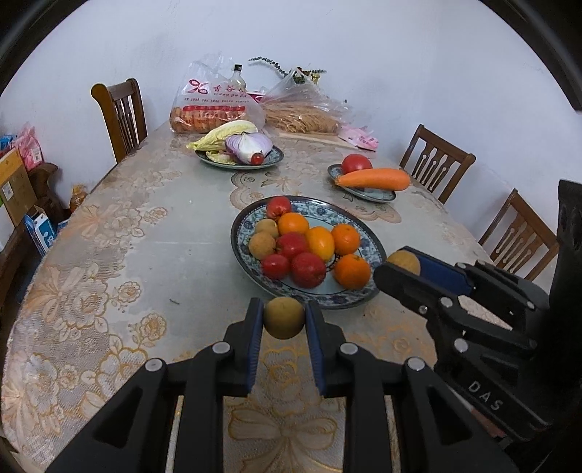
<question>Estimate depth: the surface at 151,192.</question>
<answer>Around 28.5 centimeters.</answer>
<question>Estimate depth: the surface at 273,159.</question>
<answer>Around 41.5 centimeters.</answer>
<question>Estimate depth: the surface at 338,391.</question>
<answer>Around 6.5 centimeters.</answer>
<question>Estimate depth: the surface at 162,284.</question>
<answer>Around 18.2 centimeters.</answer>
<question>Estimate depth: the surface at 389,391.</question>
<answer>Around 6.2 centimeters.</answer>
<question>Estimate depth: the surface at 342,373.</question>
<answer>Around 6.9 centimeters.</answer>
